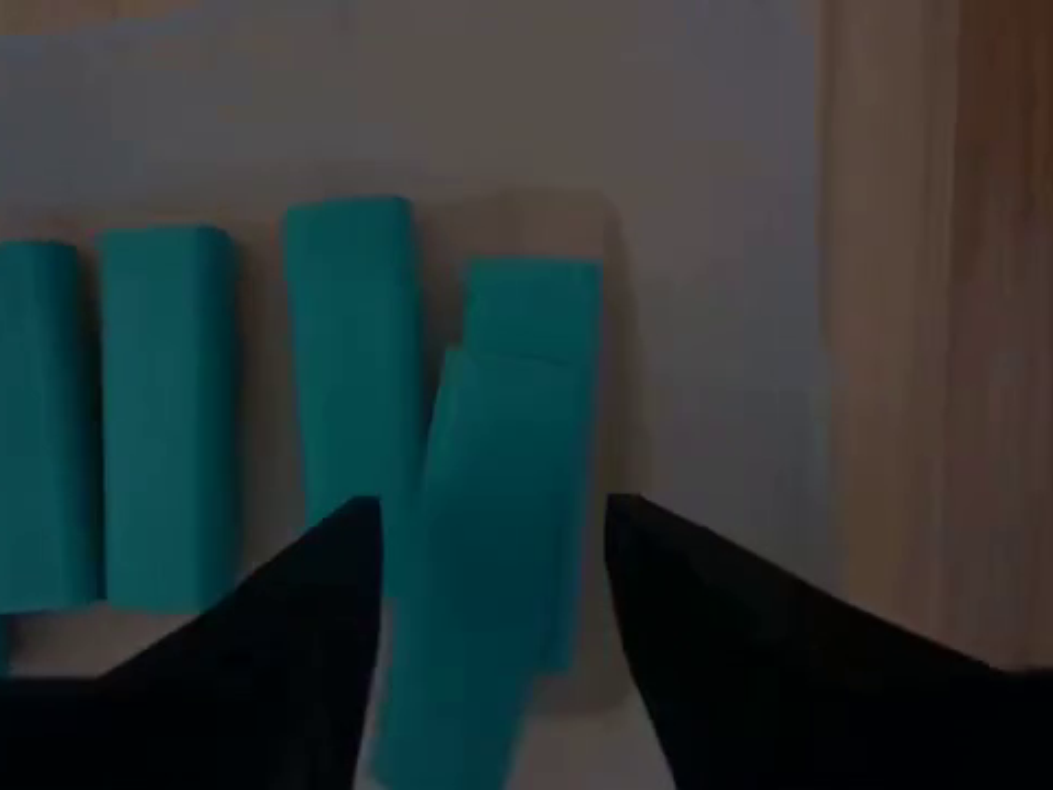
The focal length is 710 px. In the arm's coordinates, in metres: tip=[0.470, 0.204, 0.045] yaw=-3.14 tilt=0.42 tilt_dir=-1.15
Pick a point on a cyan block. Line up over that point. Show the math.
Cyan block: at (481, 547)
Spot straight below the gripper: (505, 515)
Offset right in the image ≈ -0.004 m
Offset up in the image ≈ -0.005 m
Image right, in the arm's axes = (cos(yaw), sin(yaw)) = (cos(-3.14), sin(-3.14)) = (-1.000, -0.002)
Image up, in the arm's axes = (-sin(yaw), cos(yaw)) = (0.002, -1.000)
Move = offset right × image right + offset up × image up = -0.004 × (-1.000, -0.002) + (-0.005) × (0.002, -1.000) = (0.004, 0.005) m
Target = tip + move = (0.470, 0.204) + (0.004, 0.005) = (0.474, 0.209) m
Length of the move = √(0.004² + 0.005²) = 0.006 m
Lined up before moving (within 0.02 m)? 0.006 < 0.02, so yes
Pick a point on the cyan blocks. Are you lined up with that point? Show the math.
Cyan blocks: at (165, 418)
Spot straight below the gripper: (505, 515)
Offset right in the image ≈ -0.065 m
Offset up in the image ≈ 0.017 m
Image right, in the arm's axes = (cos(yaw), sin(yaw)) = (cos(-3.14), sin(-3.14)) = (-1.000, -0.002)
Image up, in the arm's axes = (-sin(yaw), cos(yaw)) = (0.002, -1.000)
Move = offset right × image right + offset up × image up = -0.065 × (-1.000, -0.002) + 0.017 × (0.002, -1.000) = (0.065, -0.017) m
Target = tip + move = (0.470, 0.204) + (0.065, -0.017) = (0.535, 0.187) m
Length of the move = √(0.065² + (-0.017)²) = 0.067 m
Lined up (within 0.02 m)? 0.067 ≥ 0.02, so no
